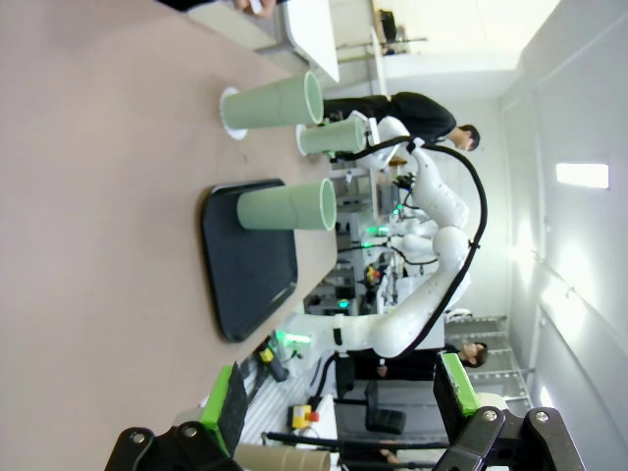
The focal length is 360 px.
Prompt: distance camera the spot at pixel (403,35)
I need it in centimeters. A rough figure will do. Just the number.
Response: 430

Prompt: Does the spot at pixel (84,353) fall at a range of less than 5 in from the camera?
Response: No

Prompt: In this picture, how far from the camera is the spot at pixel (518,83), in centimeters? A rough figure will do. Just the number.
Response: 375

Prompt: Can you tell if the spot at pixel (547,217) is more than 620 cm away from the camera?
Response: No

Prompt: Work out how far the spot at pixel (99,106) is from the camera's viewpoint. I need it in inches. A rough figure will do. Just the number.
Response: 13

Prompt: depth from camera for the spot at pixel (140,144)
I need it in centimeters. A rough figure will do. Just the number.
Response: 40

